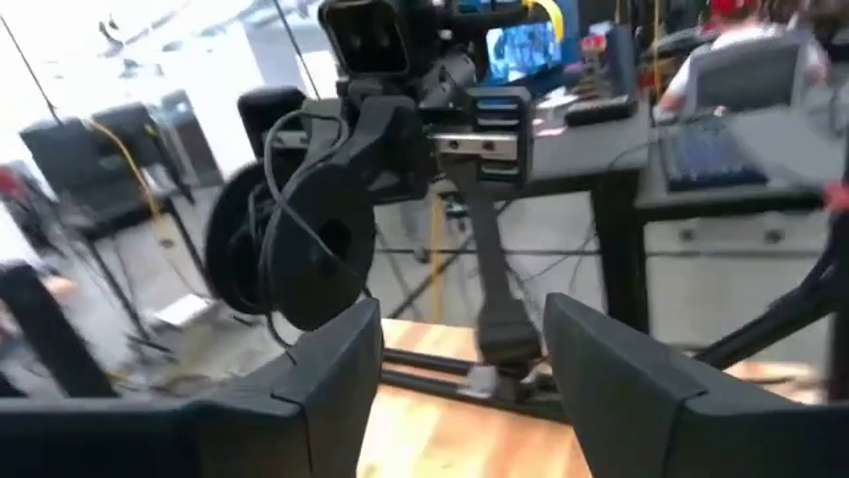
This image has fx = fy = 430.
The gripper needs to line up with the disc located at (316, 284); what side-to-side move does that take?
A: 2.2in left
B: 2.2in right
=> A
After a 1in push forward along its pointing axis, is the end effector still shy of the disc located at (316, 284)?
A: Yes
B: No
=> A
